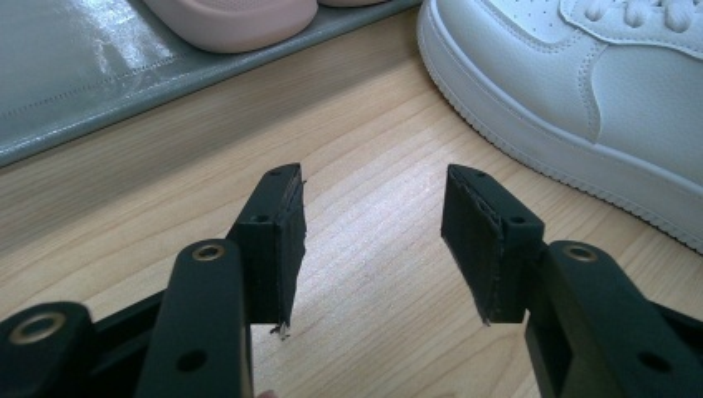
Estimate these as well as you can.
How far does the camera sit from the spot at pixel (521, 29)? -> I'd say 18.3 centimeters.
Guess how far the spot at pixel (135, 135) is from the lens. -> Approximately 18.4 centimeters.
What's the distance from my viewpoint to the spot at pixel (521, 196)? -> It's about 19.7 centimeters away.
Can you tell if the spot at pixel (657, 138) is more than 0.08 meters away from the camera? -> yes
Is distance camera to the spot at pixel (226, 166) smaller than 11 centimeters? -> no
